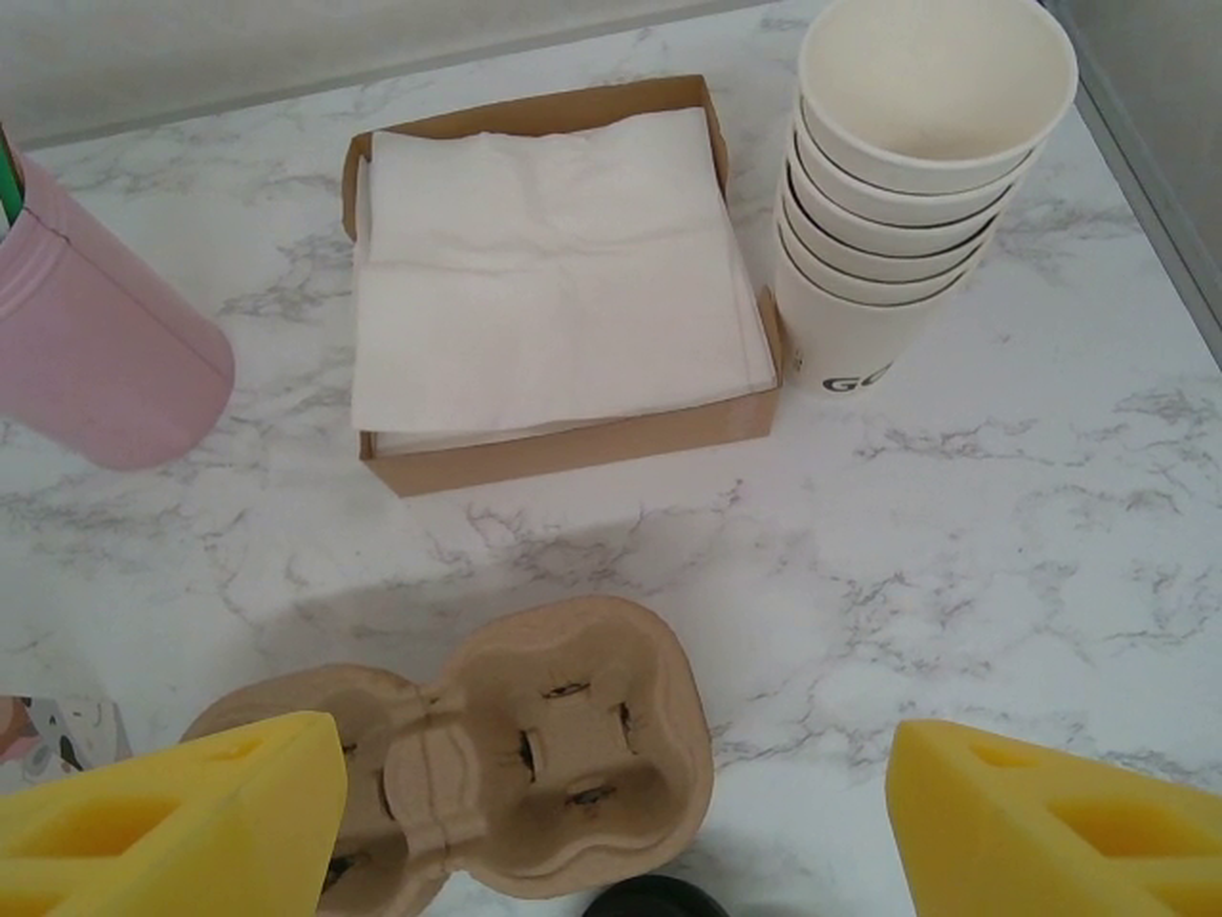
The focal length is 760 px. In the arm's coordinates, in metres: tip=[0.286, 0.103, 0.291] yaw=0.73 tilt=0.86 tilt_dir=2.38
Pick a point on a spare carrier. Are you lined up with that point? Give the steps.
Spare carrier: pixel (554, 746)
Where the gripper would land if lowered vertically: (665, 778)
Offset right in the picture ≈ -0.048 m
Offset up in the picture ≈ 0.012 m
Picture right, in the arm's axes = (cos(yaw), sin(yaw)) = (cos(0.73), sin(0.73)) = (0.745, 0.667)
Picture up, in the arm's axes = (-sin(yaw), cos(yaw)) = (-0.667, 0.745)
Move = offset right * picture right + offset up * picture up = -0.048 * (0.745, 0.667) + 0.012 * (-0.667, 0.745) = (-0.044, -0.023) m
Goal = tip + move = (0.286, 0.103) + (-0.044, -0.023) = (0.242, 0.080) m
Length of the move = sqrt((-0.044)^2 + (-0.023)^2) = 0.050 m
Lined up (within 0.02 m)? 0.050 >= 0.02, so no
